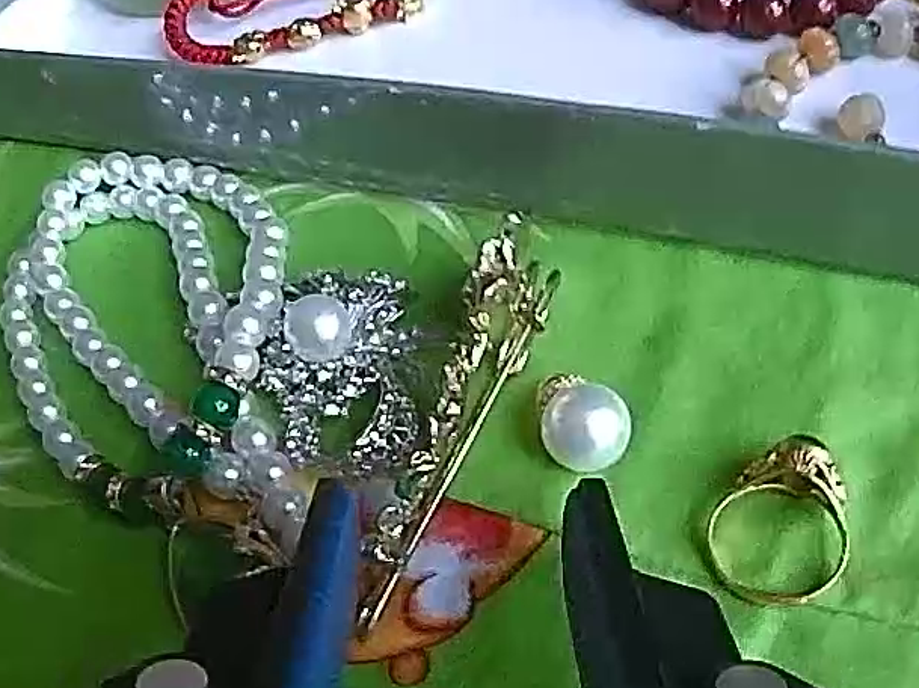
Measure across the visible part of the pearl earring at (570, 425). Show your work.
True size ≈ 1.5 cm
Edge pixels: (537, 425), (633, 425)
Size in pixels = 633 − 537 = 96 px
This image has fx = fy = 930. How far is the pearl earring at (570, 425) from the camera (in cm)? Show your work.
Depth = focal length × true size / size in pixels = 930 × 1.5 / 96 = 14.5 cm
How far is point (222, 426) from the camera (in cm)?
14.6
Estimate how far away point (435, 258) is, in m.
0.177
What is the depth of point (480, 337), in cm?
15.0
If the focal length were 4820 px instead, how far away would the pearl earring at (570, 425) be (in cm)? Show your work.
Depth = focal length × true size / size in pixels = 4820 × 1.5 / 96 = 75.3 cm
